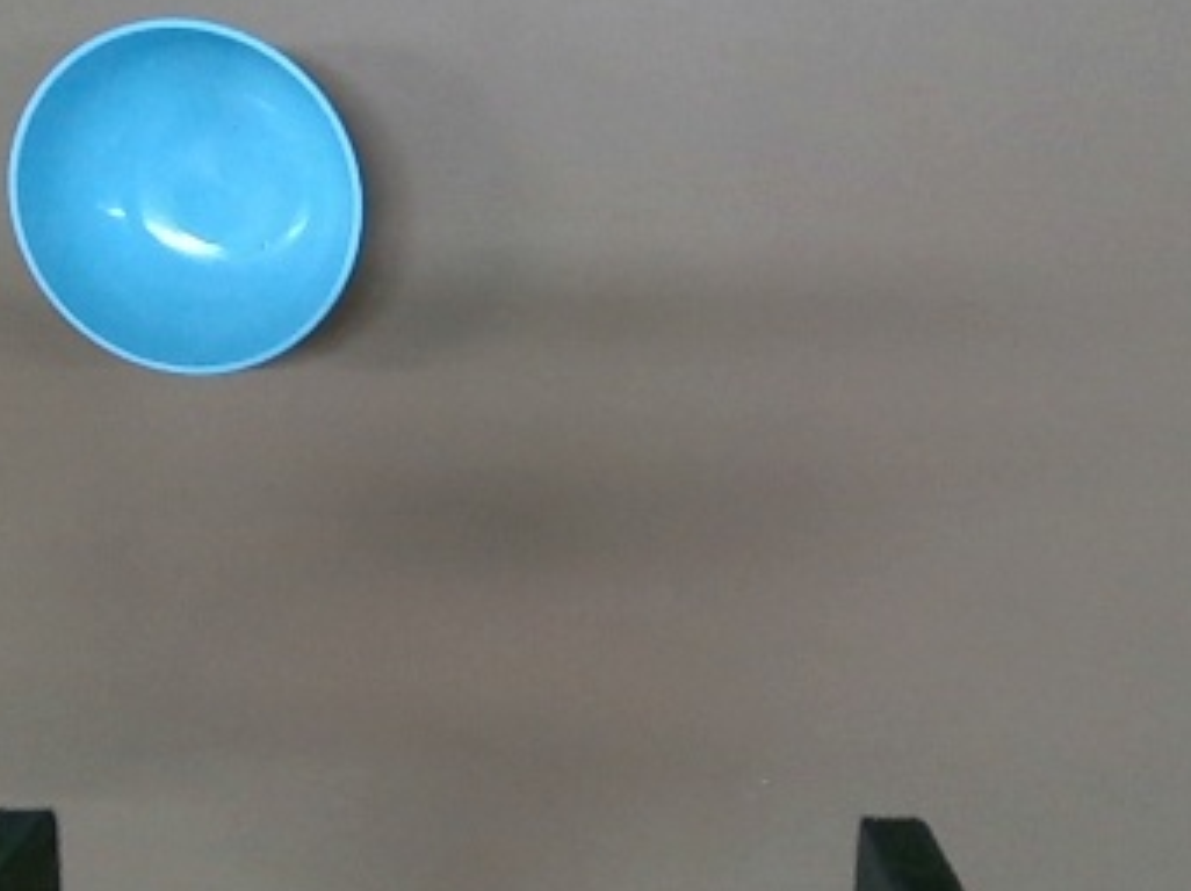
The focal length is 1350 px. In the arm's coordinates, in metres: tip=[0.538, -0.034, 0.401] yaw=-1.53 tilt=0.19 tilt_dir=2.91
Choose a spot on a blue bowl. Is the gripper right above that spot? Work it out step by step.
Blue bowl: at (179, 179)
Going straight down, the gripper lands at: (573, 222)
Offset right in the image: about -0.162 m
Offset up in the image: about 0.022 m
Image right, in the arm's axes = (cos(yaw), sin(yaw)) = (cos(-1.53), sin(-1.53)) = (0.041, -0.999)
Image up, in the arm's axes = (-sin(yaw), cos(yaw)) = (0.999, 0.041)
Move = offset right * image right + offset up * image up = -0.162 * (0.041, -0.999) + 0.022 * (0.999, 0.041) = (0.015, 0.163) m
New position = tip + move = (0.538, -0.034) + (0.015, 0.163) = (0.553, 0.129) m
Length of the move = sqrt(0.015^2 + 0.163^2) = 0.164 m
Lined up (within 0.02 m)? 0.164 >= 0.02, so no
